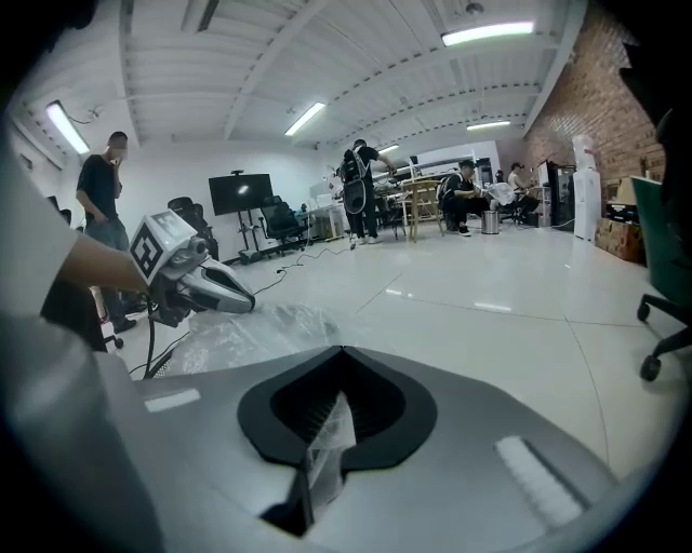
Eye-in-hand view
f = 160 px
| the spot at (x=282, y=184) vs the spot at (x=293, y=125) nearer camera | spot at (x=293, y=125) |
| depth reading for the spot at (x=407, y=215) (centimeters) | 443 |
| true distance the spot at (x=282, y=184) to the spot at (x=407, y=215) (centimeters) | 347 |
